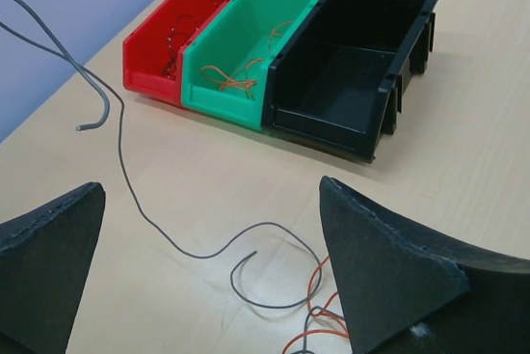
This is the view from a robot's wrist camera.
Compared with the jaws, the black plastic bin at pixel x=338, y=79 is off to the right.
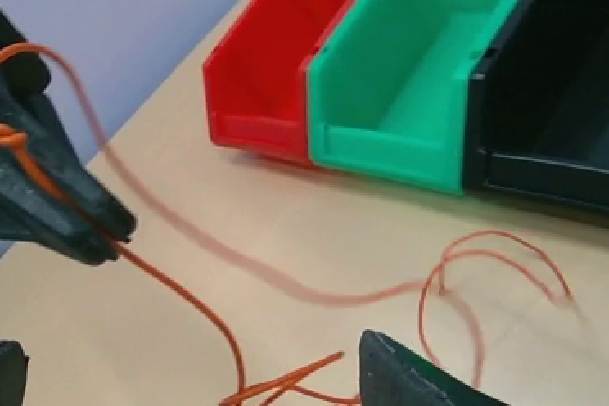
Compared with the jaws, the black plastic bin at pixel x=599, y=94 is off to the right.
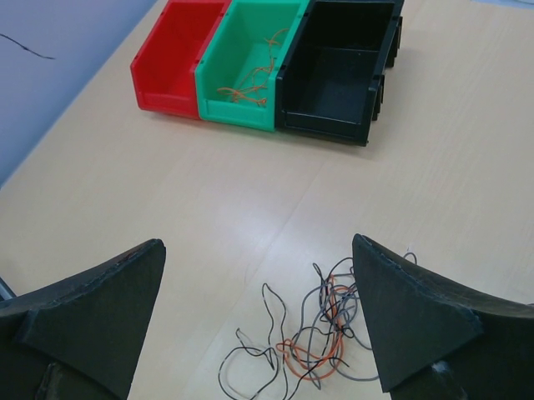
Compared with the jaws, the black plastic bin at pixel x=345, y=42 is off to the right.
